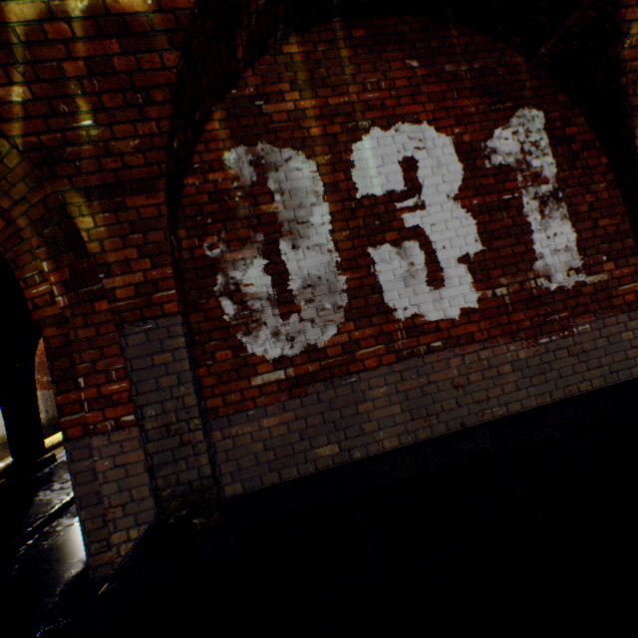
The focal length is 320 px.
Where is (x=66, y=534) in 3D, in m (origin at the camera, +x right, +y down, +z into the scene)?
(-3.73, 3.19, 4.71)

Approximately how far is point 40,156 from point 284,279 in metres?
1.92

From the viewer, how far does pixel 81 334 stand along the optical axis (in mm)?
2500

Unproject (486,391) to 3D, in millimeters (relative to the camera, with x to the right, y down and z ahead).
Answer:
(1588, 683, 3016)

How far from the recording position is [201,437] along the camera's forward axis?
2480mm

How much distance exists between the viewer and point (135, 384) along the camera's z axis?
2436mm

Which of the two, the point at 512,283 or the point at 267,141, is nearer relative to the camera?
the point at 267,141

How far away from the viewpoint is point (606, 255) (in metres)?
3.29

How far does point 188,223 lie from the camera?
109 inches

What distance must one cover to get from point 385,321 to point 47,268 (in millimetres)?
2796

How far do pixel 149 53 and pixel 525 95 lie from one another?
139 inches

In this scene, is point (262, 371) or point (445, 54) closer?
point (262, 371)

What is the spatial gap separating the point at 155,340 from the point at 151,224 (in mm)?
891

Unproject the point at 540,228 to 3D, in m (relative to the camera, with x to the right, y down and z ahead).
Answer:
(2.24, -0.91, 3.21)

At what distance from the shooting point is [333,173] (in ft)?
9.74

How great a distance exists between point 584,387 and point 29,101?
5.11m

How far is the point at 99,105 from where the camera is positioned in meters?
2.19

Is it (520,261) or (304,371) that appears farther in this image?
(520,261)

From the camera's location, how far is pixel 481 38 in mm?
3283

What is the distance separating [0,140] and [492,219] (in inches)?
168

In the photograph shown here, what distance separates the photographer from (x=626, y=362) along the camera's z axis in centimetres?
324
